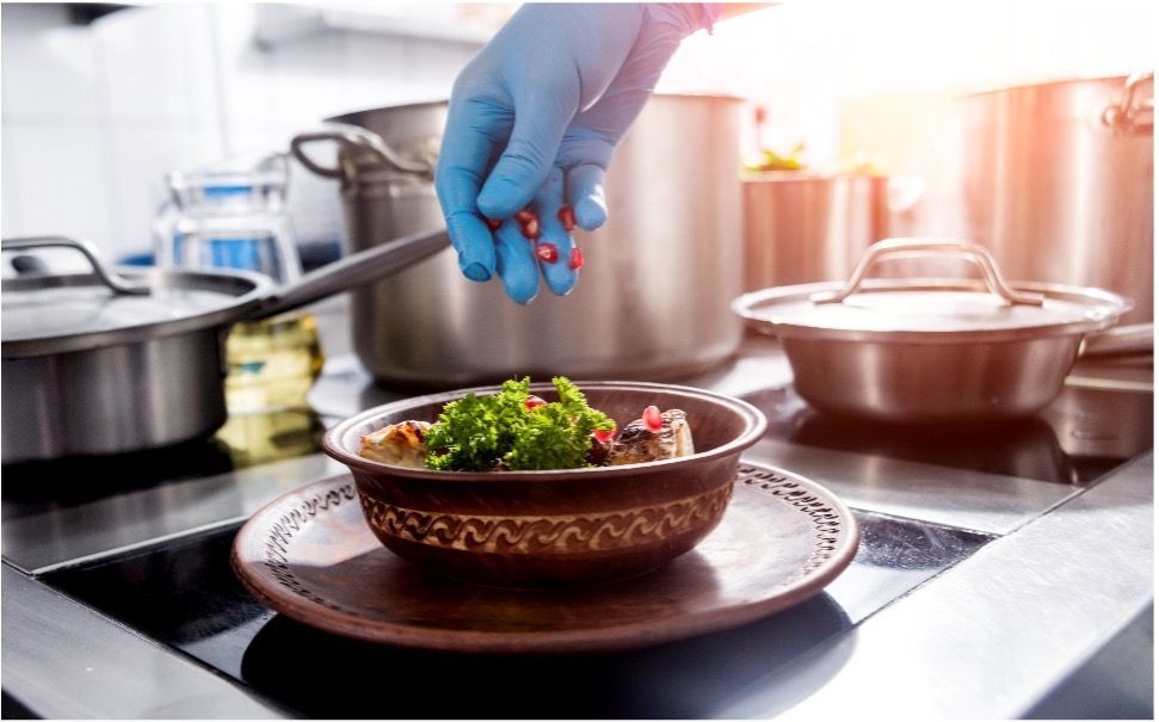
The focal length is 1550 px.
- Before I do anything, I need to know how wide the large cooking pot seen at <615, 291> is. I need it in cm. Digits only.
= 29.2
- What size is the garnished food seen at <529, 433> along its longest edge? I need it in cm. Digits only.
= 15.4
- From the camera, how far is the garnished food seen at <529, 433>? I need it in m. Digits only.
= 0.717
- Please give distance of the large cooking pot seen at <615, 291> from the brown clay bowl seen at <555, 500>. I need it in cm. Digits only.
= 50.4
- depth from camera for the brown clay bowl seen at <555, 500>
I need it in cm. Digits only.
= 67.4
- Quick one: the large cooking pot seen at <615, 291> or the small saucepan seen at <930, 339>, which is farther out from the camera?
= large cooking pot
